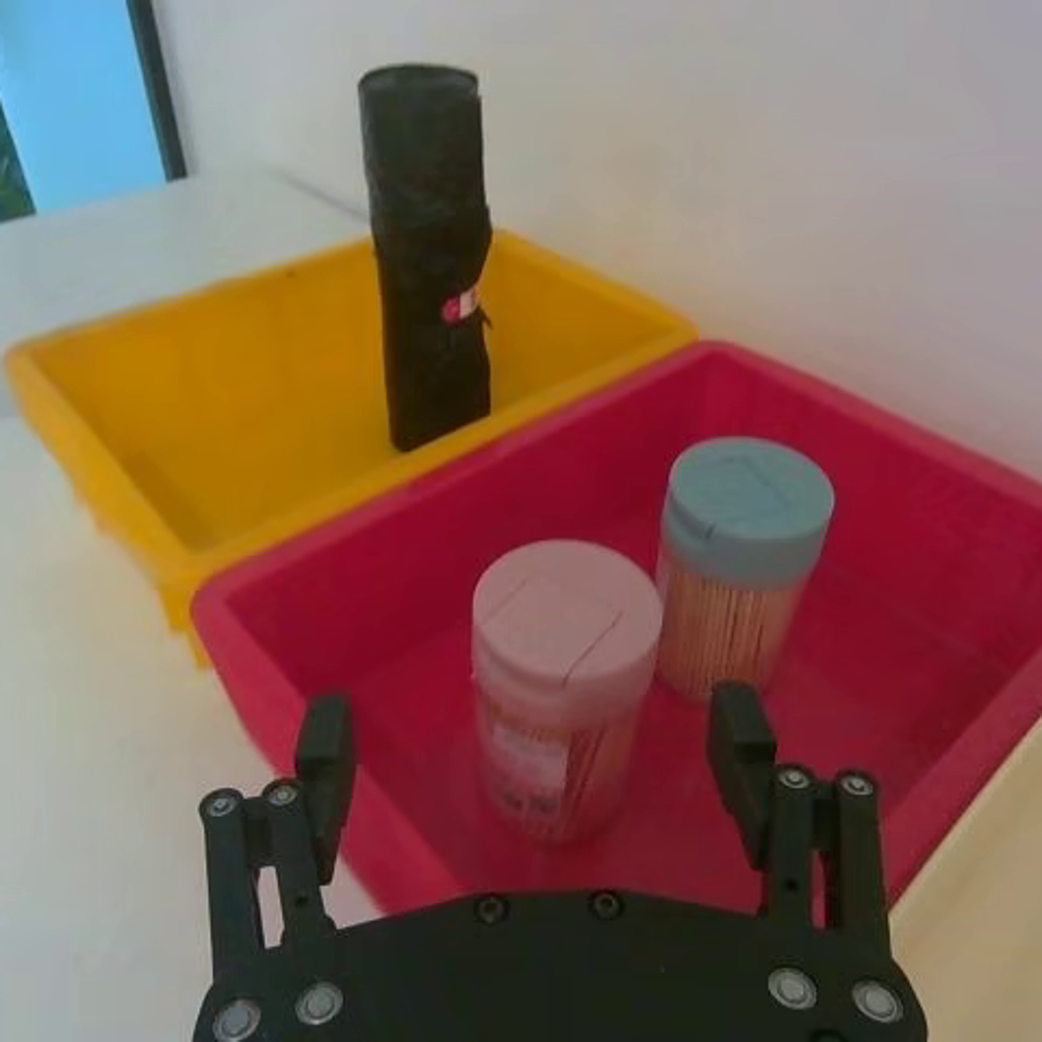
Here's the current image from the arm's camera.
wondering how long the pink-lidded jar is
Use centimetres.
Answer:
9.1
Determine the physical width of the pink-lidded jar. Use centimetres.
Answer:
4.5
